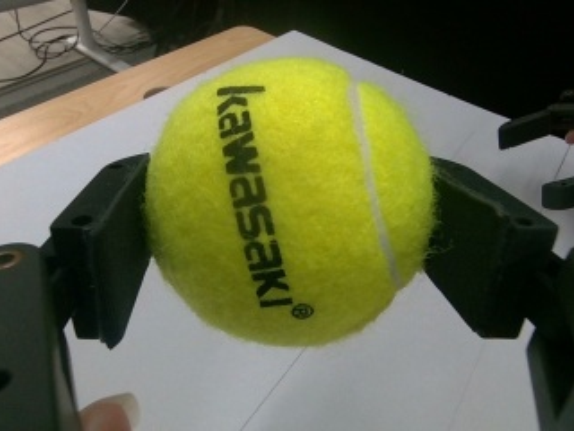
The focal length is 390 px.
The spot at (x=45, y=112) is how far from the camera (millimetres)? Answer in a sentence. In this image, the depth of the spot at (x=45, y=112) is roughly 418 mm.
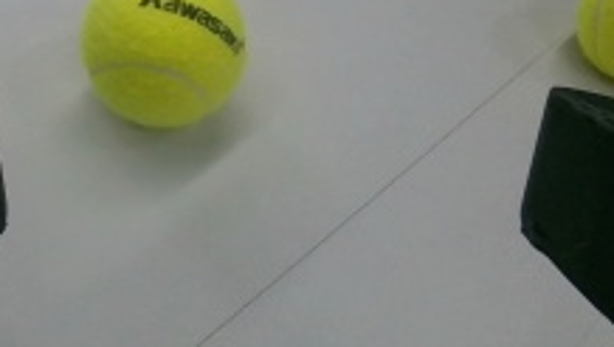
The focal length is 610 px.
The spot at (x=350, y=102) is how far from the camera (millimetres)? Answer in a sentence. In this image, the depth of the spot at (x=350, y=102) is roughly 287 mm.
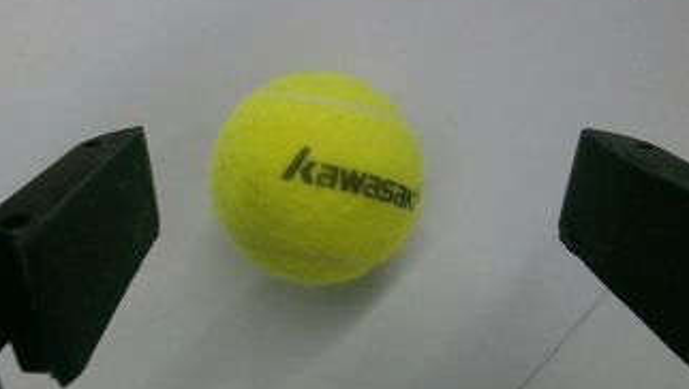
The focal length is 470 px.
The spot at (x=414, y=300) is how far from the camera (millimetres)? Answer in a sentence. In this image, the depth of the spot at (x=414, y=300) is roughly 167 mm.
